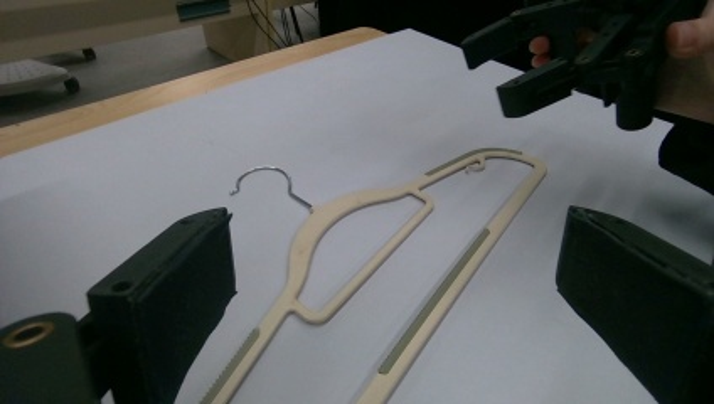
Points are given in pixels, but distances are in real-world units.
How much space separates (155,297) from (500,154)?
14.65 inches

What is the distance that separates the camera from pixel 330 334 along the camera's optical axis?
22.7 cm

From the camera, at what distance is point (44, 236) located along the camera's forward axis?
26.5 centimetres

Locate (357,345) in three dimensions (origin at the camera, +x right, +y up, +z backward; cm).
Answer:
(0.0, -8.8, -22.2)

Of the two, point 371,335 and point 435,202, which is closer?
point 371,335

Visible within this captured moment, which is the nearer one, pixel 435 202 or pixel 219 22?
pixel 435 202

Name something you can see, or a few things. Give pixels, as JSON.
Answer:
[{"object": "hanger", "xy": [337, 228]}]

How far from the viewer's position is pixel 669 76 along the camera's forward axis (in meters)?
0.25

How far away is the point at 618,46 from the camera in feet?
0.70

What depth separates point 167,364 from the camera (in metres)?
0.07

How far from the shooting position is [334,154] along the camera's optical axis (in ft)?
1.20

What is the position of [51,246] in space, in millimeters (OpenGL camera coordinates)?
(-219, -32, -259)

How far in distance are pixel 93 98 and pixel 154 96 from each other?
4.645ft

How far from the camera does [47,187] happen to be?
30.2 centimetres

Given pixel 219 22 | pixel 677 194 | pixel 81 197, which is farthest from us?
pixel 219 22

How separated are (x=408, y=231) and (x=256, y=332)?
135mm

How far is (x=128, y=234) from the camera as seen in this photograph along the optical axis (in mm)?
272

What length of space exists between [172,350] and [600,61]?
246 mm
